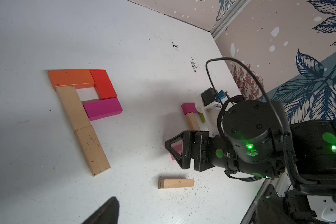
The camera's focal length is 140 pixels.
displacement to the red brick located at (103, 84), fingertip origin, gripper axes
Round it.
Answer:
0.17 m to the left, then 0.03 m up, then 0.22 m forward
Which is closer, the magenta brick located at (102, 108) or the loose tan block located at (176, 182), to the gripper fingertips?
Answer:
the loose tan block
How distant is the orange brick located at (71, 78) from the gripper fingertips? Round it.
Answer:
0.28 m
